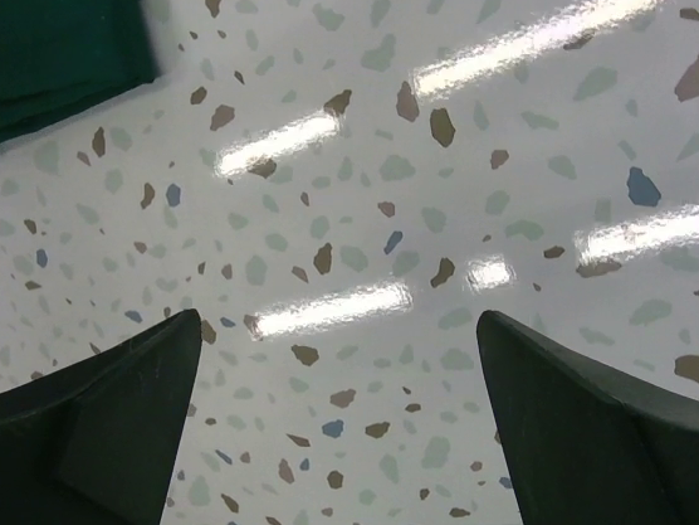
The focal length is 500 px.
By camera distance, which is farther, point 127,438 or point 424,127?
point 424,127

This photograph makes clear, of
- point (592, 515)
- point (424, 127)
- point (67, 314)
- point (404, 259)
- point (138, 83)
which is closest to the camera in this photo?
point (592, 515)

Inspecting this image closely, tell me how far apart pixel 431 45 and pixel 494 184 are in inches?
3.09

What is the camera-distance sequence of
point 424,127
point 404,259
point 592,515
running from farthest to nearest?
point 404,259 > point 424,127 > point 592,515

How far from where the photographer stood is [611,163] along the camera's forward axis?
0.24m

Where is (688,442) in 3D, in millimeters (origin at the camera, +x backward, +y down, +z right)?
(-61, 22, 42)

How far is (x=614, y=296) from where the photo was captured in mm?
257

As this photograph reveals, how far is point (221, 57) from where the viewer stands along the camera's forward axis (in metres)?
0.29

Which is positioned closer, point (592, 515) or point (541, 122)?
point (592, 515)

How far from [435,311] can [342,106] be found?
0.423 ft

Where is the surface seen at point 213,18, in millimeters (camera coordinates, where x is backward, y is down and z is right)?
(-288, -144, -80)

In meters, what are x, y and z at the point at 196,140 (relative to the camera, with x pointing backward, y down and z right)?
(-0.313, -0.078, -0.097)

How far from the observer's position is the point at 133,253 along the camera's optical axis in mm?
354

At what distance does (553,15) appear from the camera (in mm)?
233

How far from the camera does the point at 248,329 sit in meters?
0.34

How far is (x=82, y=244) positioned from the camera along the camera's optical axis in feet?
1.21

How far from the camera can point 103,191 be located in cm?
34.8

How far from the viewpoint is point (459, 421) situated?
0.30 metres

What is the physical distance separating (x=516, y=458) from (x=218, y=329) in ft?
0.86

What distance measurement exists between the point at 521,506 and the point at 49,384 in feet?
0.35

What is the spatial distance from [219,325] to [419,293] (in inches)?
5.70

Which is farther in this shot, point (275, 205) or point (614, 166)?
point (275, 205)

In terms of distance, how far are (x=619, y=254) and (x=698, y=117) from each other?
7.1cm
